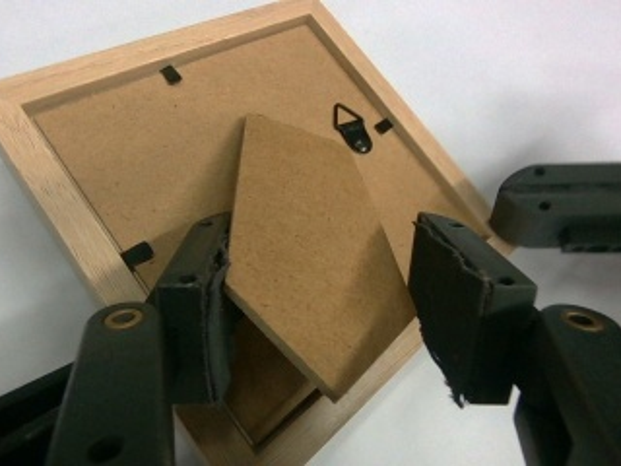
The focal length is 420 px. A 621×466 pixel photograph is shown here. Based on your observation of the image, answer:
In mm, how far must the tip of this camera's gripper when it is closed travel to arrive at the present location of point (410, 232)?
34

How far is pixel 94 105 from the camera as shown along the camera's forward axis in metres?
0.11

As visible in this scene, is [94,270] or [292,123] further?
[292,123]

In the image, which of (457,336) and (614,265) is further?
(614,265)

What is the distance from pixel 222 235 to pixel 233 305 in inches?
0.56

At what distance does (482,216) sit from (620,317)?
108 mm

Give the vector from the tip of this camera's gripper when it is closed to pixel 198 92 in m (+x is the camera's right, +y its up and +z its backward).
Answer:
(-0.038, 0.051, -0.014)

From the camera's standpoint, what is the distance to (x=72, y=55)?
0.15 meters

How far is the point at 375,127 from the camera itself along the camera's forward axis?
0.15 m

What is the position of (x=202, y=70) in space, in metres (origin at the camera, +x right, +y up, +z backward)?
(-0.034, 0.051, -0.132)

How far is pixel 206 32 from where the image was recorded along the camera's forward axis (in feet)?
0.44

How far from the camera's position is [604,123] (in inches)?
10.26

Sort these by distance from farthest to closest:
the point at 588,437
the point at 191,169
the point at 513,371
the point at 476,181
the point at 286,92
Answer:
1. the point at 476,181
2. the point at 286,92
3. the point at 191,169
4. the point at 513,371
5. the point at 588,437

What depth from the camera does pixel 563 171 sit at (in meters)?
0.13

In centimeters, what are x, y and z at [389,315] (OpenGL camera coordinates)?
(1.5, -1.6, -8.2)

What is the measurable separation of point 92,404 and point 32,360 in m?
0.08

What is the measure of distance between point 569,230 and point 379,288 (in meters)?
0.08

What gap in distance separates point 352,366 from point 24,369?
91 mm

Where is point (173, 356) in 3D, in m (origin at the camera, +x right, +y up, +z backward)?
(-0.022, -0.020, -0.067)

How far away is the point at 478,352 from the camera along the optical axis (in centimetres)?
6.9

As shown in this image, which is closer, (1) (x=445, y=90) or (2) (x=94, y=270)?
(2) (x=94, y=270)

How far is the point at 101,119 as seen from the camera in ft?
0.37

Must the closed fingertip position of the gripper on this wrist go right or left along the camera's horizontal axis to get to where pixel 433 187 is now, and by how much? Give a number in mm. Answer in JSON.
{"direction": "right", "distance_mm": 40}

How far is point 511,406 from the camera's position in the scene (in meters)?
0.16

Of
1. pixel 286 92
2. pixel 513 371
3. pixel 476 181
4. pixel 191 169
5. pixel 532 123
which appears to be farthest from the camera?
pixel 532 123

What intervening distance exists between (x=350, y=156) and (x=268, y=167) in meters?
0.03

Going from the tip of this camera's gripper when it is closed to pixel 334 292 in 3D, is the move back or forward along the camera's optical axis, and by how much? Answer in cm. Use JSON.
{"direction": "back", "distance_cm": 3.4}
